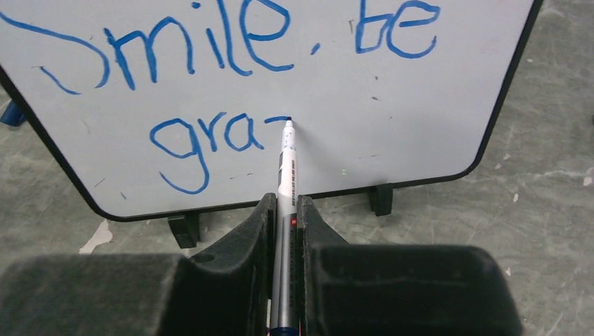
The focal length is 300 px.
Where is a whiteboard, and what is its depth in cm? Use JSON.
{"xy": [157, 85], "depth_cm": 17.4}
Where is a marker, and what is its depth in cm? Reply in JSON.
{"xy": [285, 217], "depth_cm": 13.4}
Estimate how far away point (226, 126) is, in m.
0.195
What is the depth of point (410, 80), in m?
0.189
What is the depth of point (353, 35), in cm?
16.8
